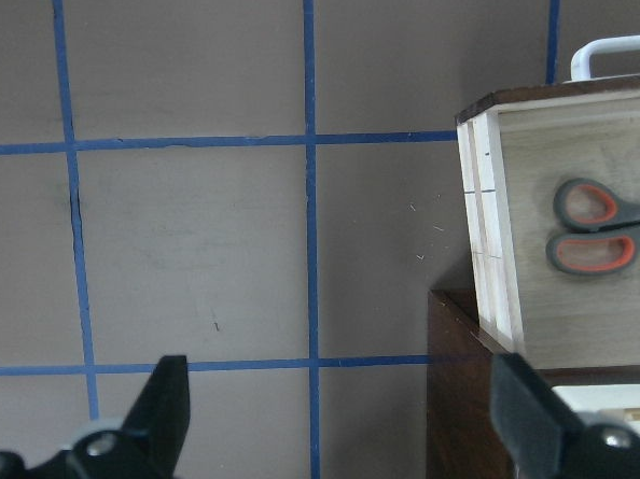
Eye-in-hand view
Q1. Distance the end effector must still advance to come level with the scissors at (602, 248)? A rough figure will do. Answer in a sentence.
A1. The forward distance from the fingertips along the approach axis to the scissors at (602, 248) is 24 cm.

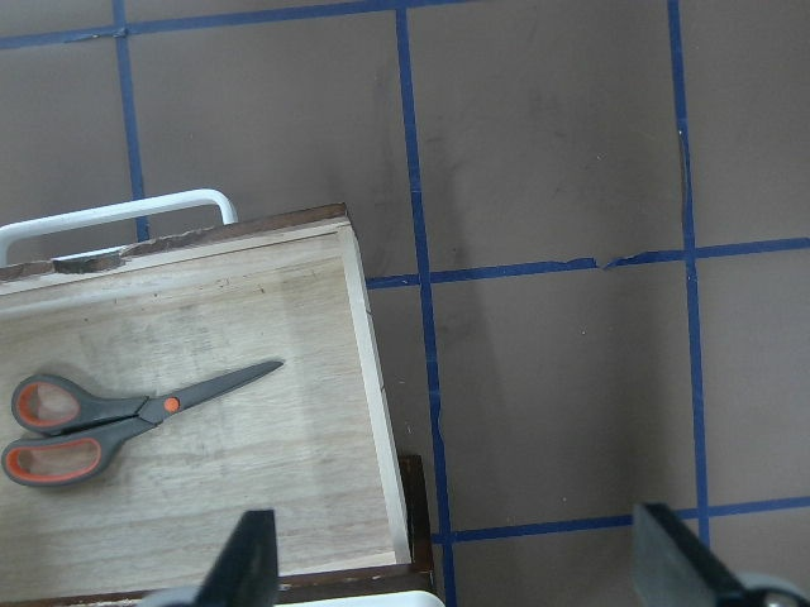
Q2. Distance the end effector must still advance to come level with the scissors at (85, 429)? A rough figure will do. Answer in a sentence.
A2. The forward distance from the fingertips along the approach axis to the scissors at (85, 429) is 24 cm.

